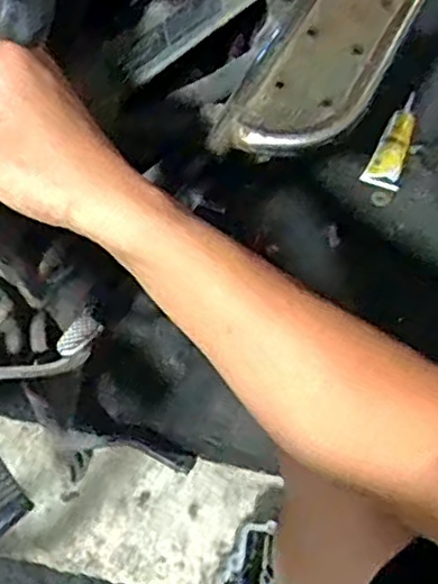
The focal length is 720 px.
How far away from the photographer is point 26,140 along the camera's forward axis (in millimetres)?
337

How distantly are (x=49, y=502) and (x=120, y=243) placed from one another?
56.3 centimetres

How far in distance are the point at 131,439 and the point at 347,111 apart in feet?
1.506

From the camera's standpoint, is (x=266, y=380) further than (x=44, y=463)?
No

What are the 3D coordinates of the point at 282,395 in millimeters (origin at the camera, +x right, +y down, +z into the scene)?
(34, 55, 389)

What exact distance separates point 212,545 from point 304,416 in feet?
1.617

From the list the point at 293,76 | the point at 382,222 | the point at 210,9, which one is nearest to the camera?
the point at 293,76

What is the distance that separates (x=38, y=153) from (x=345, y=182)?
829 mm

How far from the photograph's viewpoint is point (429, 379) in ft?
1.292

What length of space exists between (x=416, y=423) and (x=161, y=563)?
1.698 feet

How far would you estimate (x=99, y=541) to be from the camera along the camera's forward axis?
81.8 centimetres

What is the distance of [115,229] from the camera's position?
358mm

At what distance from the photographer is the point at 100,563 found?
31.70 inches

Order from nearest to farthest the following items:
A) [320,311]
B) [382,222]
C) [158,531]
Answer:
1. [320,311]
2. [158,531]
3. [382,222]

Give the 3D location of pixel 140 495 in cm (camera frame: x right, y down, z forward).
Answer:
(-9.0, 23.6, 84.9)

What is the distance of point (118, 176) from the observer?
1.164 feet

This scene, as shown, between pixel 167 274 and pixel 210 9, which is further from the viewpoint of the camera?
pixel 210 9

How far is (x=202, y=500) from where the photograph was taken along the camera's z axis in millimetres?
846

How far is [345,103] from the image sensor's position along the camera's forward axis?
58.9cm

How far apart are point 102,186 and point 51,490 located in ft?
1.918

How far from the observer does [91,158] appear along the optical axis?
34.9cm

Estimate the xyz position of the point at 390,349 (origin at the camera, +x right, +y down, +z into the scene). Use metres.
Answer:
(0.094, 0.031, 0.396)

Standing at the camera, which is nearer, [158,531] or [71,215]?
[71,215]
